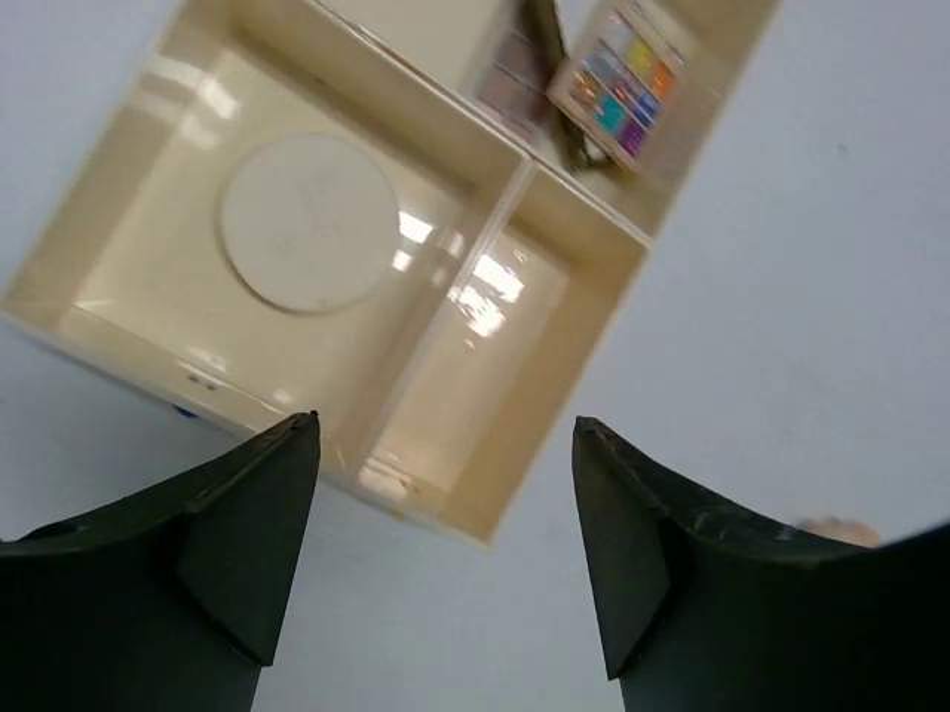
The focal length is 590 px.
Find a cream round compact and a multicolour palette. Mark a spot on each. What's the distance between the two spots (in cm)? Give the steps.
Cream round compact: at (309, 223), depth ≈ 29.0 cm
Multicolour palette: at (624, 82), depth ≈ 31.6 cm
Gap in the image plane ≈ 18.5 cm
Depth gap = 31.6 - 29.0 = 2.6 cm
Distance = √(gap in the image plane² + depth gap²) = √(18.5² + 2.6²) = 18.7 cm
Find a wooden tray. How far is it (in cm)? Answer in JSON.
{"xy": [475, 373], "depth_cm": 33.5}
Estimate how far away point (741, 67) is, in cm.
29.2
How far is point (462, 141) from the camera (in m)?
0.28
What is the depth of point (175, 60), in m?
0.24
